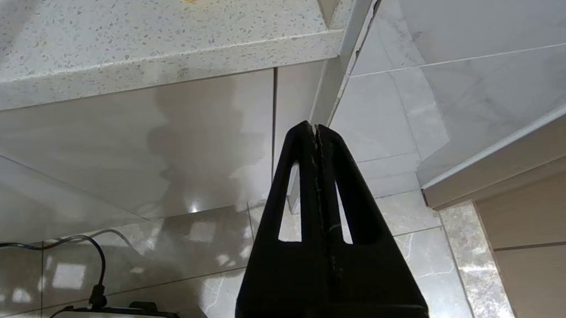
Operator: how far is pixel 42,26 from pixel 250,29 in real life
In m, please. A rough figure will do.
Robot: The distance is about 0.16 m.
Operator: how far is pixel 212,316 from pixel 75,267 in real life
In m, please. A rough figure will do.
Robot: The distance is about 0.36 m.
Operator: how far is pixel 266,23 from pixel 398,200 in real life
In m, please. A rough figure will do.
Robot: The distance is about 0.78 m.
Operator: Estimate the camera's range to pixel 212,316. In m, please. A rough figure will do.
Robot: Maybe 0.85 m.
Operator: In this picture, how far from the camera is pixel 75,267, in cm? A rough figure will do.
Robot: Roughly 87 cm.
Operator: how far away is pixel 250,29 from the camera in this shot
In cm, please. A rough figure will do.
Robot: About 26 cm from the camera.
